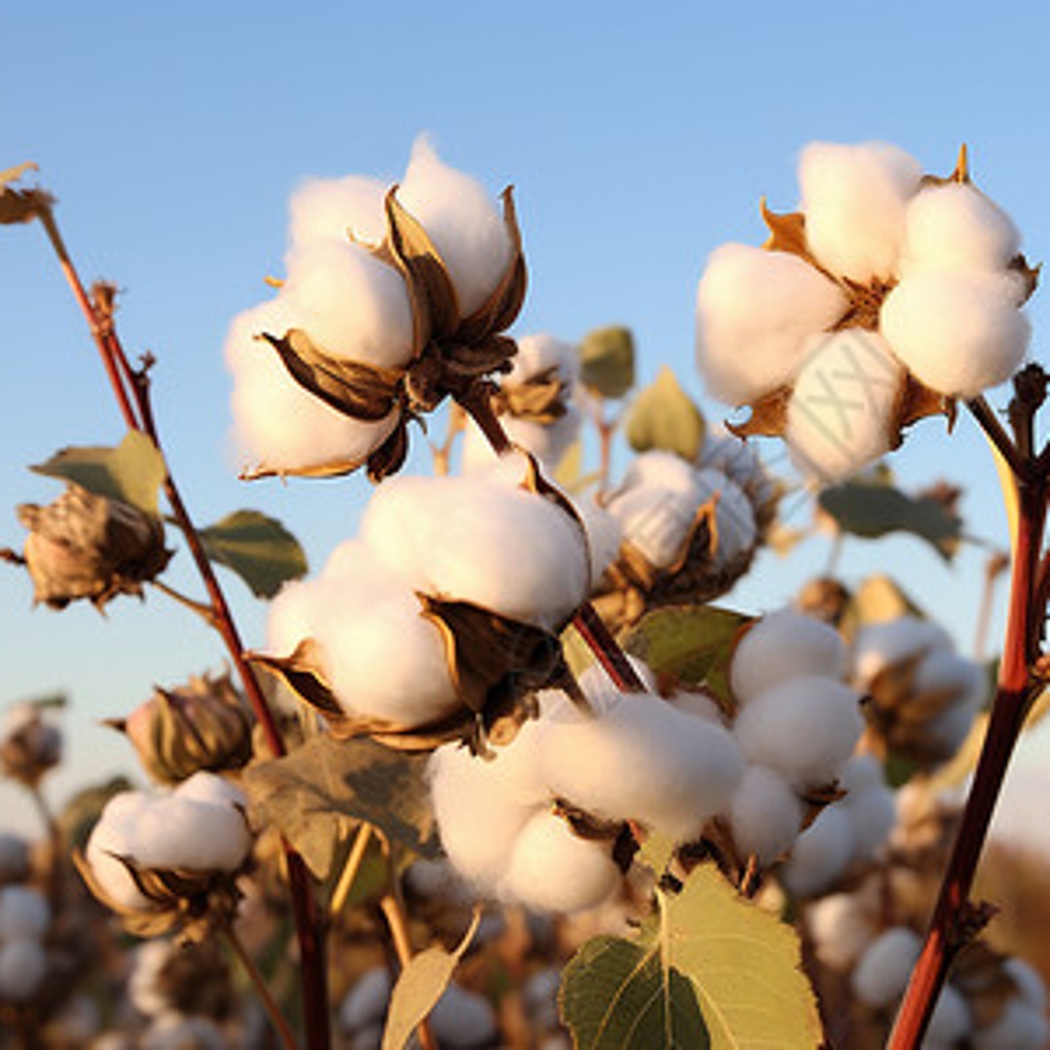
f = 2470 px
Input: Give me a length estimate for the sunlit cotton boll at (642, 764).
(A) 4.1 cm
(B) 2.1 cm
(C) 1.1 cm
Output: A
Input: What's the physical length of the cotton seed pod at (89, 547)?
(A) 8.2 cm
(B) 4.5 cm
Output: B
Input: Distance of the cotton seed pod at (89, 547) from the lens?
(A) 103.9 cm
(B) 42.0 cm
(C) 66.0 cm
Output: C
